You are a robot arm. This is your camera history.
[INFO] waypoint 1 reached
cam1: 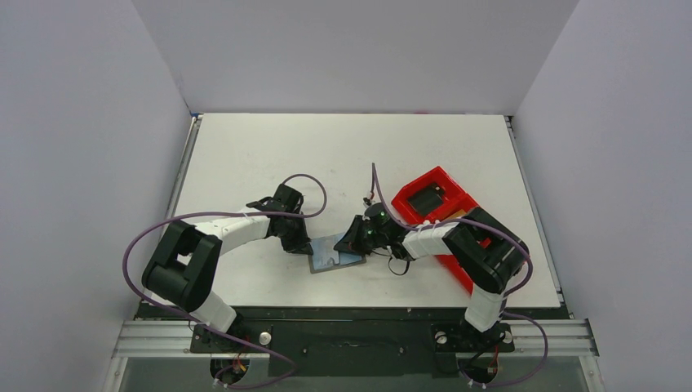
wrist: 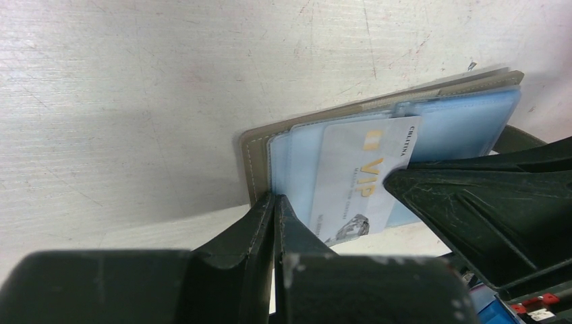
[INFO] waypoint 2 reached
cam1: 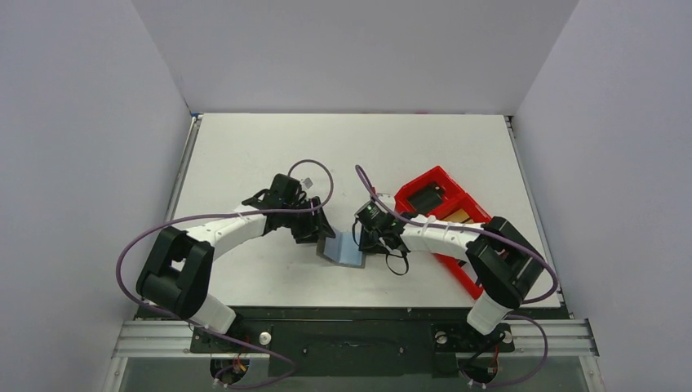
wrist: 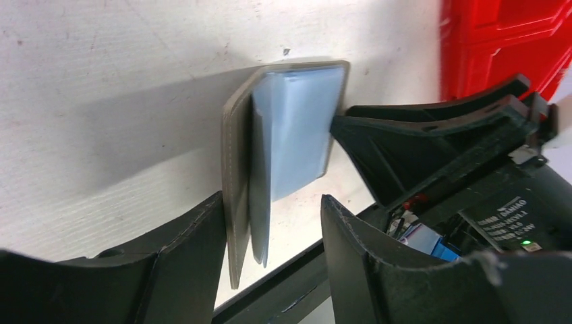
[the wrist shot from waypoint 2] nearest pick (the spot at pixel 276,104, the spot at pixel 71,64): The spot at pixel 71,64.
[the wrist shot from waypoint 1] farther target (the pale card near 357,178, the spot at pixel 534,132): The spot at pixel 534,132.
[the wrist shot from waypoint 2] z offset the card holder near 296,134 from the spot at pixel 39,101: 9 centimetres.
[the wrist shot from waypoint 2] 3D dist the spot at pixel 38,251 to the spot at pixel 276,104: 15 centimetres.
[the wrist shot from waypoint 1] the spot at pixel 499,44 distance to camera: 15 centimetres.
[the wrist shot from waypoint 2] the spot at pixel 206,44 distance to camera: 15 centimetres.
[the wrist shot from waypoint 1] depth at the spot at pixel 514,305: 15 centimetres.
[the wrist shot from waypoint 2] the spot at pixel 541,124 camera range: 15 centimetres.
